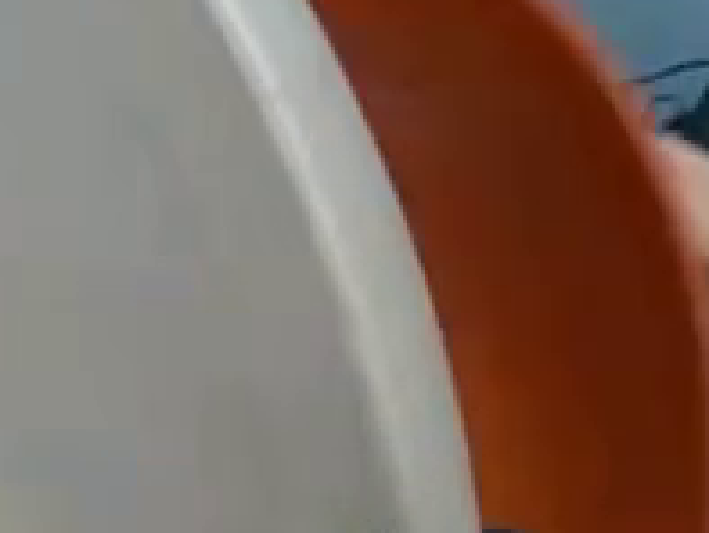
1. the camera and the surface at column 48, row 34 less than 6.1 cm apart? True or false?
false
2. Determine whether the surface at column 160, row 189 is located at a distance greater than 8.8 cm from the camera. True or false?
true
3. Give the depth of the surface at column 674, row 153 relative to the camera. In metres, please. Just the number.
0.340
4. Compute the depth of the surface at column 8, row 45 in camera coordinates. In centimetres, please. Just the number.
13.0
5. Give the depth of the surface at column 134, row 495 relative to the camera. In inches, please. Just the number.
5.4
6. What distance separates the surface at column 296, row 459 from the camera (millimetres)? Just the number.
116
